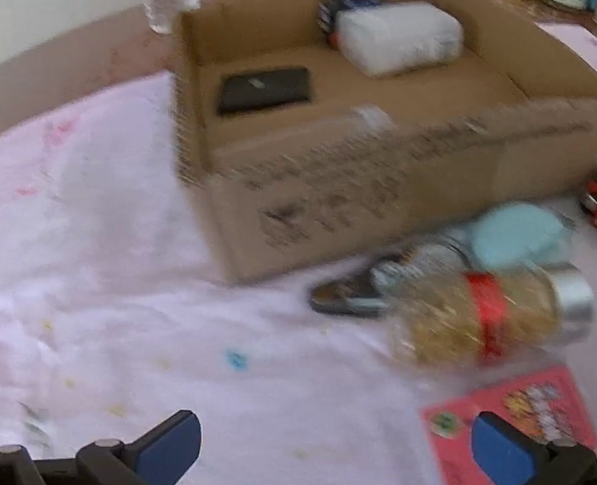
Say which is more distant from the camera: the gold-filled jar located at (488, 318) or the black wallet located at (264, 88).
The black wallet.

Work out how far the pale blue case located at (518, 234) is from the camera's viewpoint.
21.3 cm.

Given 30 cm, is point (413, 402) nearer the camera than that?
Yep.

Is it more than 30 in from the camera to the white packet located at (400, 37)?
Nope.

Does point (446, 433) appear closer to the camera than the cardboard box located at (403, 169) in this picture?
Yep.

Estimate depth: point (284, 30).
37.0 cm.

